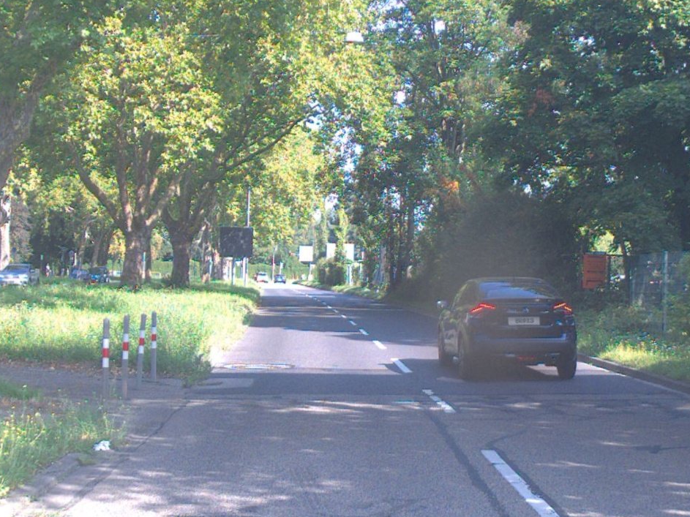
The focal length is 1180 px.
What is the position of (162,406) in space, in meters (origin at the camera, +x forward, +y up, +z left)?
(13.88, -1.65, 2.15)

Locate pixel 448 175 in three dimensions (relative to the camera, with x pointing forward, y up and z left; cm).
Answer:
(4673, 314, -410)

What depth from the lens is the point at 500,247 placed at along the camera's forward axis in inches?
1358

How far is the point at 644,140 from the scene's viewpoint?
2977 cm

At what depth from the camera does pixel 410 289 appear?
5974 cm

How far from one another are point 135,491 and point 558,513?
2959mm

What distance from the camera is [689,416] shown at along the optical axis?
12.9m

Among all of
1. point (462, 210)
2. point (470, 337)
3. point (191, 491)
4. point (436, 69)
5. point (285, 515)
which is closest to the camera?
point (285, 515)

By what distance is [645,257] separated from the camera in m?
26.9

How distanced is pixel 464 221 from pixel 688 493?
3105 centimetres

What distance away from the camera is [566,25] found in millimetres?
28491

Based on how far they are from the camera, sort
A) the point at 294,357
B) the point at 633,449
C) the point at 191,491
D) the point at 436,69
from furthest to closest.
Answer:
the point at 436,69 > the point at 294,357 > the point at 633,449 > the point at 191,491

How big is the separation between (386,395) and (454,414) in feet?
8.45

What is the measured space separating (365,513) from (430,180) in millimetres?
38456

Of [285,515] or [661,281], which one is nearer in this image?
[285,515]

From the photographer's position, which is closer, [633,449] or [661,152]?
[633,449]

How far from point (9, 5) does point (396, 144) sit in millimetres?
22401

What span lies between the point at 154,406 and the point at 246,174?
53893 millimetres

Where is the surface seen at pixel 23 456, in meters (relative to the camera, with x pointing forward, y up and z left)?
(8.69, -1.39, 2.37)

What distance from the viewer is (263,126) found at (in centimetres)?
5542

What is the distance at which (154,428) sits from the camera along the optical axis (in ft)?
38.5

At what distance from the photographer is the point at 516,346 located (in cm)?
1709
